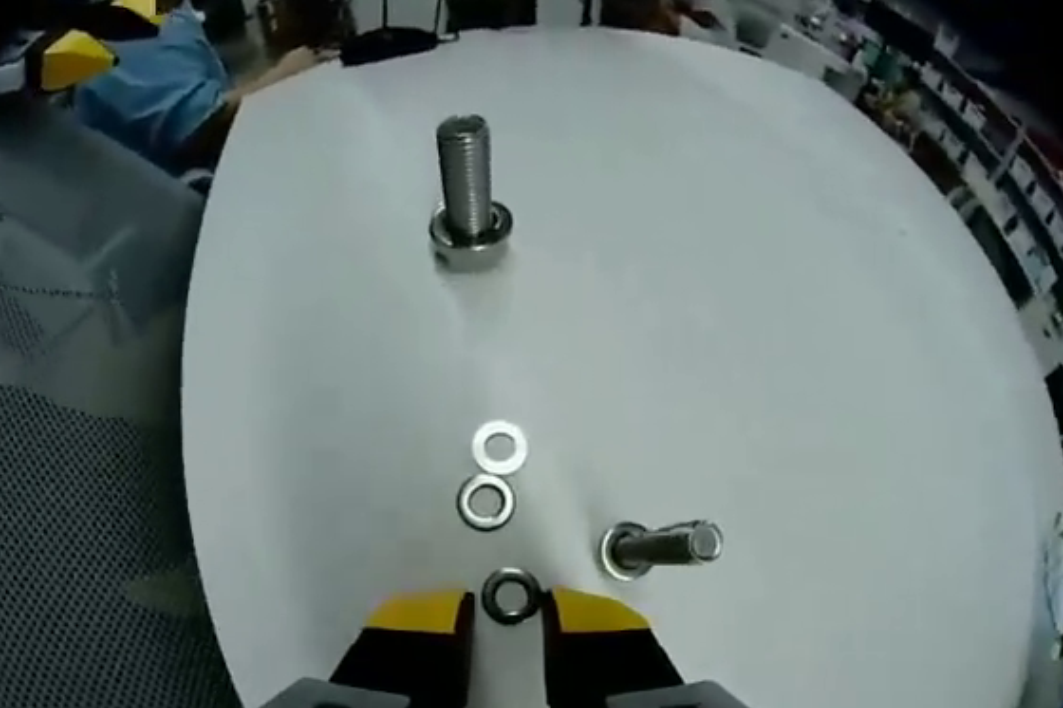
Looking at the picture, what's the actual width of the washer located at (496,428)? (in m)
0.019
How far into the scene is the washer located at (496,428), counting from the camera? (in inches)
5.6
